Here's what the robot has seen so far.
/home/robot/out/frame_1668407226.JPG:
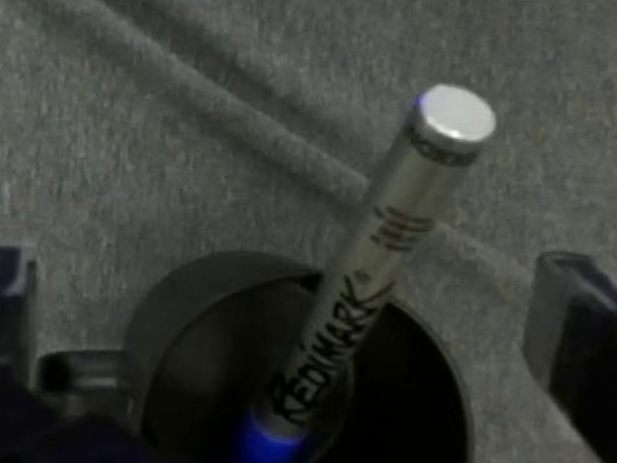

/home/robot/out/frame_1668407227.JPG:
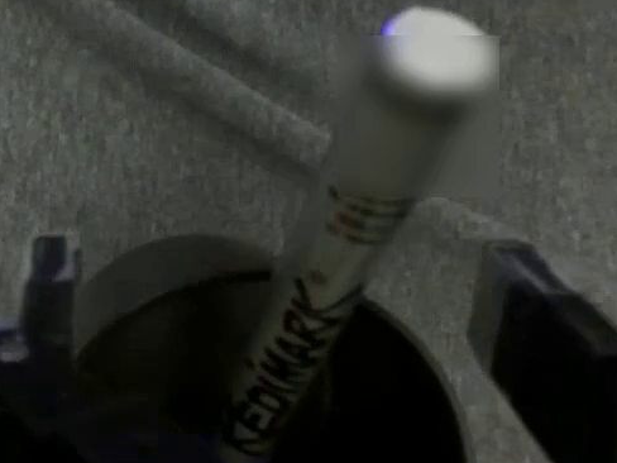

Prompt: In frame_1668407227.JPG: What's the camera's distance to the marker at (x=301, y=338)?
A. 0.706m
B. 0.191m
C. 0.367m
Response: B.

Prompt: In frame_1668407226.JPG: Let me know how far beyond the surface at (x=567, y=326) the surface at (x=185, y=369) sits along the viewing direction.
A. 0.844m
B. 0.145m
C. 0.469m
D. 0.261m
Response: B.

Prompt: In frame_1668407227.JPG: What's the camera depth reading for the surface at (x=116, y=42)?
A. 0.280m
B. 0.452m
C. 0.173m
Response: A.

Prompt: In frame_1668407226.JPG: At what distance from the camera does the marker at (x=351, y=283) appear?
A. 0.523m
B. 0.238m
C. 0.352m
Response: B.

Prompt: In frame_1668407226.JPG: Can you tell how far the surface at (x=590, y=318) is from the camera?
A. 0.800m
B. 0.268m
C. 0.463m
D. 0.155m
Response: D.

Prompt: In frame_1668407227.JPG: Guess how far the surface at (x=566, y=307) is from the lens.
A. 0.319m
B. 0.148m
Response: B.

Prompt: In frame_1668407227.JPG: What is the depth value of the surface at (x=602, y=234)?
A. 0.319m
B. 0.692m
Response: A.

